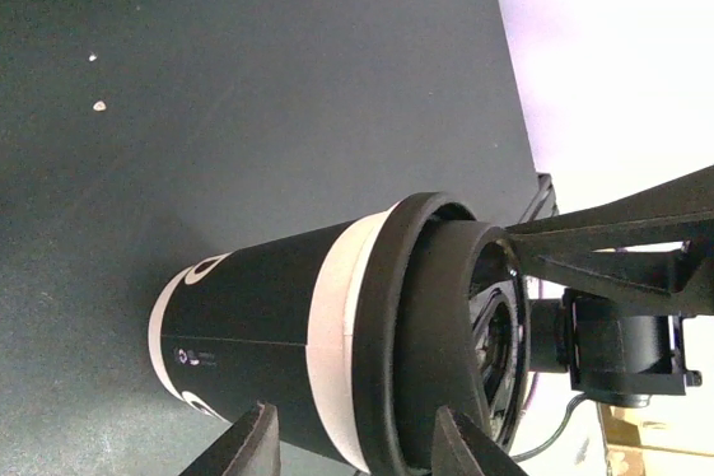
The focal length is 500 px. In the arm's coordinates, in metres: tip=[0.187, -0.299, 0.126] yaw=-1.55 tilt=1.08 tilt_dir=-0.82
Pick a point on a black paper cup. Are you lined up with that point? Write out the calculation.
Black paper cup: at (264, 339)
Where the gripper would land if lowered vertically: (64, 402)
Error right in the picture ≈ 0.018 m
Error up in the picture ≈ 0.021 m
Picture right, in the arm's axes = (cos(yaw), sin(yaw)) = (cos(-1.55), sin(-1.55)) = (0.021, -1.000)
Picture up, in the arm's axes = (-sin(yaw), cos(yaw)) = (1.000, 0.021)
Move = error right × picture right + error up × picture up = 0.018 × (0.021, -1.000) + 0.021 × (1.000, 0.021) = (0.021, -0.018) m
Goal = tip + move = (0.187, -0.299) + (0.021, -0.018) = (0.208, -0.317) m
Length of the move = √(0.021² + (-0.018)²) = 0.028 m
Lined up (within 0.02 m)? 0.028 ≥ 0.02, so no
